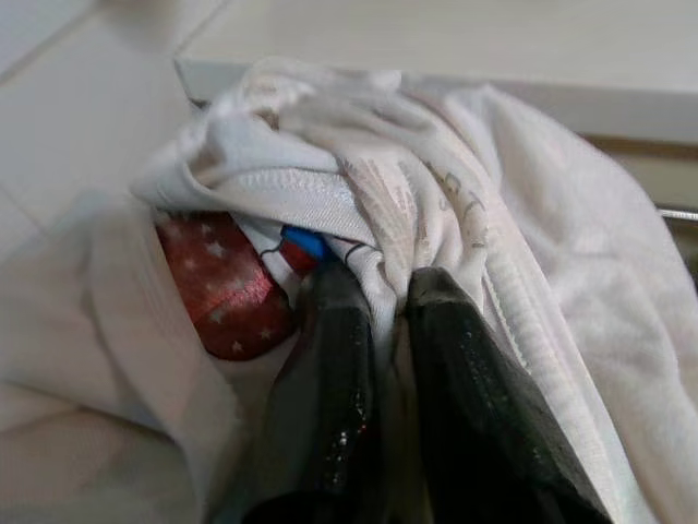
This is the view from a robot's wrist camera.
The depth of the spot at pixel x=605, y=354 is 11.0 centimetres.
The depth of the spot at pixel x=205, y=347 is 10.0 centimetres.
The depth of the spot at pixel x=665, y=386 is 10.1 centimetres.
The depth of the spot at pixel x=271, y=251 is 9.9 centimetres.
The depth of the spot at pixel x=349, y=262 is 8.7 centimetres.
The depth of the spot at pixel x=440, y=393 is 6.3 centimetres.
